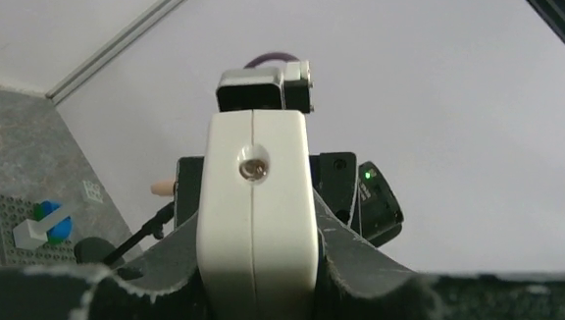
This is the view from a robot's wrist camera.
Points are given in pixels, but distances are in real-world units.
I want to know how far pixel (125, 149) is from pixel (282, 250). No need to be exact. Reply in plain English. About 959 mm.
which one closer to camera, pixel (446, 247) or pixel (283, 261)? Reply in plain English. The nearer one is pixel (283, 261).
What's the range from the camera to pixel (179, 74)? No need to be exact. Reply in plain English. 940 mm, roughly.
farther from camera: pixel (186, 216) than pixel (349, 53)? no
In this image, which is closer: pixel (125, 149) or pixel (282, 250)? Reply in plain English. Closer: pixel (282, 250)
What is the distance between pixel (283, 261) and pixel (179, 74), measured point to point? No need to be exact. Reply in plain English. Roughly 925 mm.
